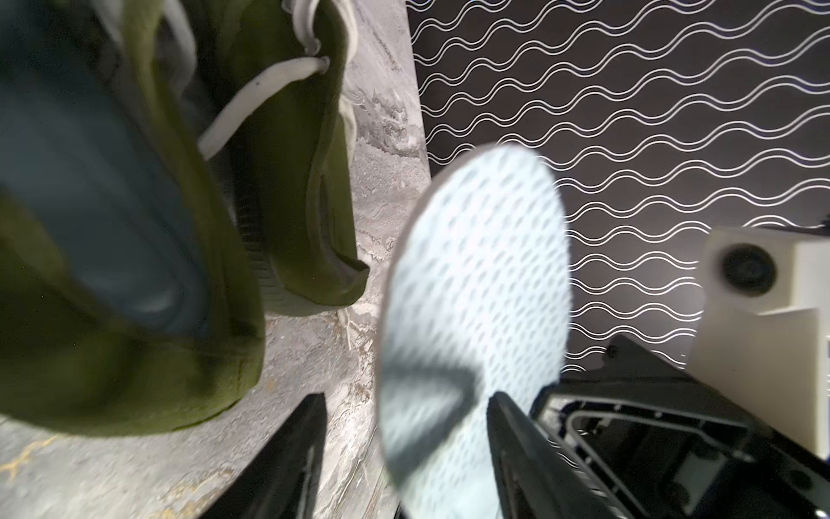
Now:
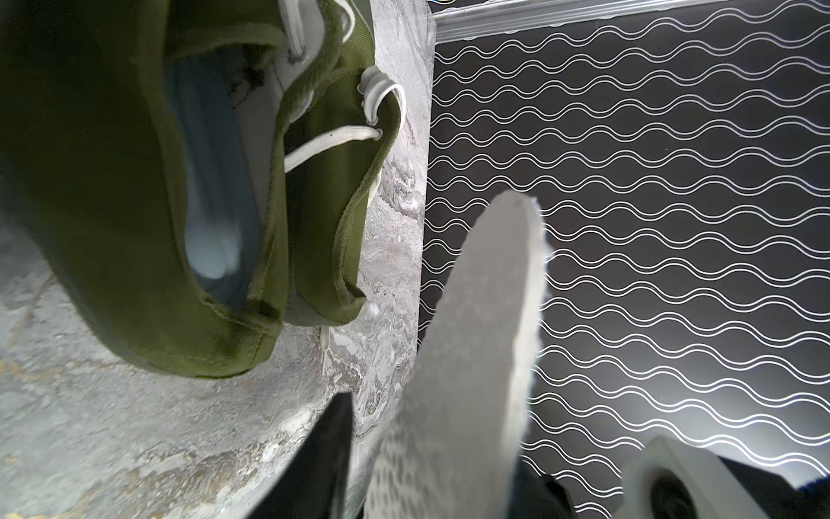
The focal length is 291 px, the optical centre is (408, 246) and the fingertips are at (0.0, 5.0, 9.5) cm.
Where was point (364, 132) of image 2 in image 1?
[303, 67]
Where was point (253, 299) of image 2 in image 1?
[220, 321]
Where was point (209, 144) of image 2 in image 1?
[95, 144]
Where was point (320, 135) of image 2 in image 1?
[243, 88]
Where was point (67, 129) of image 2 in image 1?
out of view
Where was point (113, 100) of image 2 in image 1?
out of view
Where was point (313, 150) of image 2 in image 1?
[241, 113]
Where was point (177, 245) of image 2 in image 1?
[69, 298]
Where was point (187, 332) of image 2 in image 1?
[143, 389]
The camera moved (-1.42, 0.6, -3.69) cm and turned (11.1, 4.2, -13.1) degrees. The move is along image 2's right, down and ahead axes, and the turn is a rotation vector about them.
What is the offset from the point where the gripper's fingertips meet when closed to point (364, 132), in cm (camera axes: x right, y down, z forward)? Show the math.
Match in image 1: (303, 67)
Lens distortion: small
Without the rotation = (303, 67) rotated by (-11.1, -4.2, 13.1) degrees = (325, 115)
Shift in x = 325 - 364 = -39 px
Pixels from centre = 325 - 408 = -83 px
Depth = (focal length * move right - pixels from centre * move ahead) / shift = (291 * (-1.42) - (-83) * (-3.69)) / (-39) = (-413.22 - 306.27) / (-39) = -719.49 / (-39) = 18.4 cm
Right of the camera ≈ -2.8 cm
Down from the camera ≈ -6.7 cm
Offset = (right, down, depth) - fingertips = (-2.8, -6.7, 18.4) - (0.0, 5.0, 9.5) = (-2.8, -11.7, 8.9) cm
Between the fingers? no
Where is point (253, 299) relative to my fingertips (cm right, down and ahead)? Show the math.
Match in image 1: (220, 321)
Lens distortion: small
Without the rotation = (220, 321) rotated by (-11.1, -4.2, 13.1) degrees = (155, 337)
Shift in x = 155 - 253 = -98 px
Pixels from centre = 155 - 408 = -253 px
Depth = (focal length * move right - pixels from centre * move ahead) / shift = (291 * (-1.42) - (-253) * (-3.69)) / (-98) = (-413.22 - 933.57) / (-98) = -1346.79 / (-98) = 13.7 cm
Right of the camera = (x - centre x) * depth / focal length = (253 - 408) * 13.7 / 291 = -7.3 cm
Down from the camera = (y - centre y) * depth / focal length = (299 - 246) * 13.7 / 291 = 2.5 cm
Offset = (right, down, depth) - fingertips = (-7.3, 2.5, 13.7) - (0.0, 5.0, 9.5) = (-7.3, -2.5, 4.2) cm
Between the fingers? no
